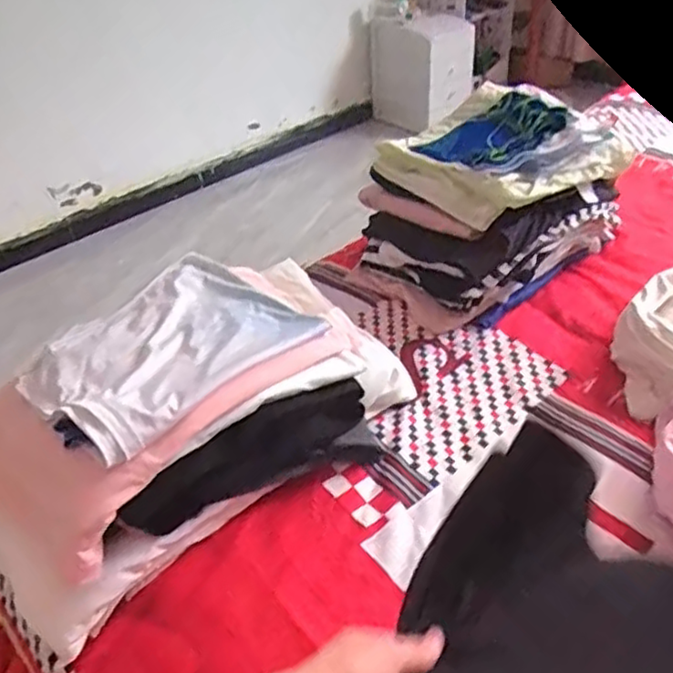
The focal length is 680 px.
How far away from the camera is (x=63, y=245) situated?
2.347m

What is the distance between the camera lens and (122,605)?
691 millimetres

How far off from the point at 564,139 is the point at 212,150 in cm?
185.8

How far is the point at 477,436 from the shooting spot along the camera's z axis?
850 millimetres

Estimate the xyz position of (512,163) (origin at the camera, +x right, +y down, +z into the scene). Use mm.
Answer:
(260, -255, 996)

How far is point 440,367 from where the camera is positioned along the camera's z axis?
3.109 ft

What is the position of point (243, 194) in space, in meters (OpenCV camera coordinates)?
(-0.350, -0.532, 2.534)

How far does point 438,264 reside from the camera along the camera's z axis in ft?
3.282

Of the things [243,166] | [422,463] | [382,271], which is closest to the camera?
[422,463]

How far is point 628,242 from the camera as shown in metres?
1.218

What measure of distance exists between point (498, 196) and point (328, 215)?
1422 millimetres

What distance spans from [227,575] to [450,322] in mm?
498

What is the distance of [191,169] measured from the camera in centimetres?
261.0

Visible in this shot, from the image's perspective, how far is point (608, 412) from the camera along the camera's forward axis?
883 millimetres

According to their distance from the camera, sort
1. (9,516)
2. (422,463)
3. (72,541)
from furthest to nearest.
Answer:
(422,463), (9,516), (72,541)

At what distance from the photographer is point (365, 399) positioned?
81.2cm

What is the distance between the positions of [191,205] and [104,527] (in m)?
2.035

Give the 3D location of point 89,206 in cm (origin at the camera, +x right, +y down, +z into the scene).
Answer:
(-87.6, -46.1, 239.9)

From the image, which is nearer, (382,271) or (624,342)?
(624,342)

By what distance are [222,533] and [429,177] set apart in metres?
0.600

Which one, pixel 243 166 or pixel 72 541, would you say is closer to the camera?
pixel 72 541

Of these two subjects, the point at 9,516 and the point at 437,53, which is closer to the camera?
the point at 9,516

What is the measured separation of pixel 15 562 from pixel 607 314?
0.839 meters
